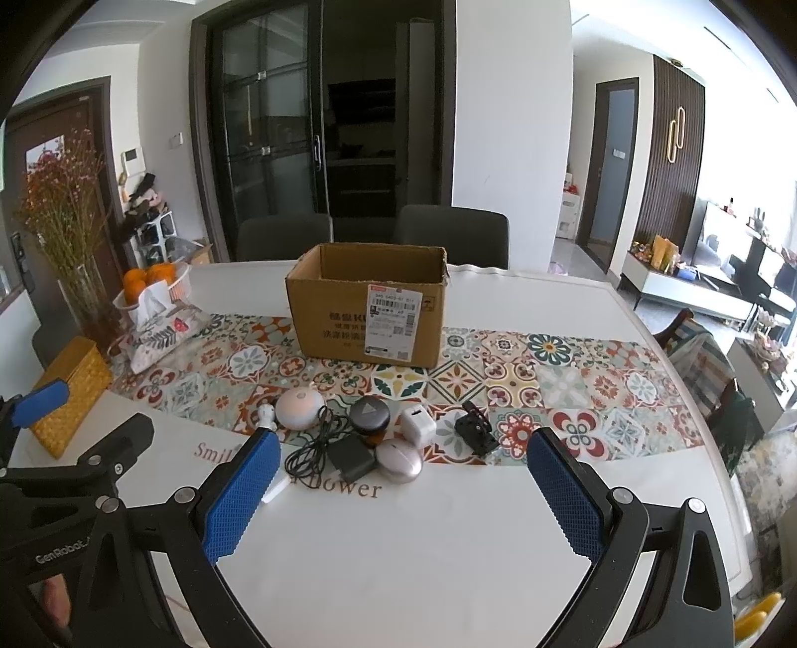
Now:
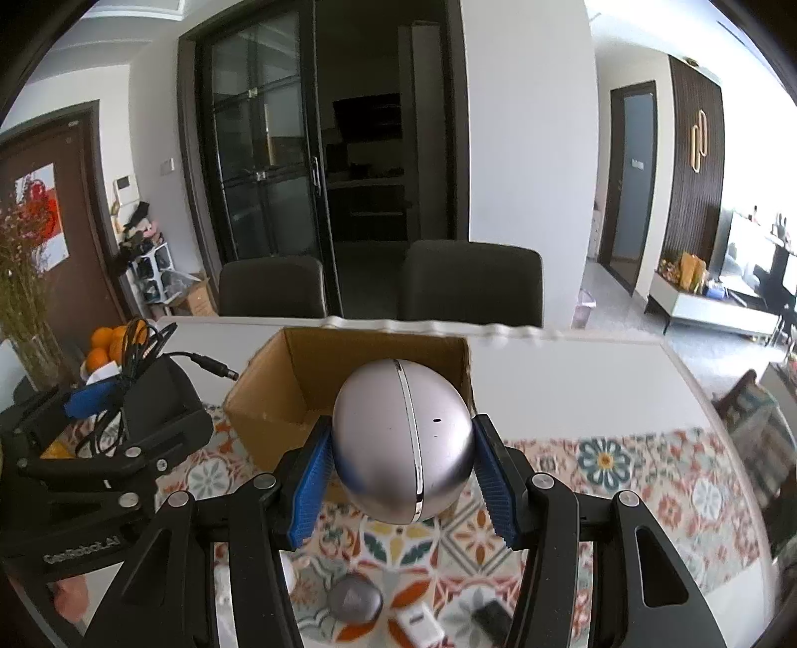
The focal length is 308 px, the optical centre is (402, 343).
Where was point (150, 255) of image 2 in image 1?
[156, 222]
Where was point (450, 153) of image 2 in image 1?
[437, 136]
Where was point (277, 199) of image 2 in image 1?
[280, 172]
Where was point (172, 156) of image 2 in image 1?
[181, 130]
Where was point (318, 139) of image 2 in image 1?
[320, 119]
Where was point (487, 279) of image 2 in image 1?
[463, 235]
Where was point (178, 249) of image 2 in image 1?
[182, 218]
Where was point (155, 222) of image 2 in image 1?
[160, 192]
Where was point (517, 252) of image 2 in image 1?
[489, 215]
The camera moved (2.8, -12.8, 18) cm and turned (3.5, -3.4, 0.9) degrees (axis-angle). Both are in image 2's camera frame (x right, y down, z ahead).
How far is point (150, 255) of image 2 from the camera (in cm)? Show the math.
Match in image 1: (156, 222)
Lens distortion: too large to triangulate
Estimated depth: about 136.7 cm
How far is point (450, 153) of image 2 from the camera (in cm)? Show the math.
Match in image 1: (437, 136)
Lens distortion: too large to triangulate
Estimated depth: about 123.2 cm
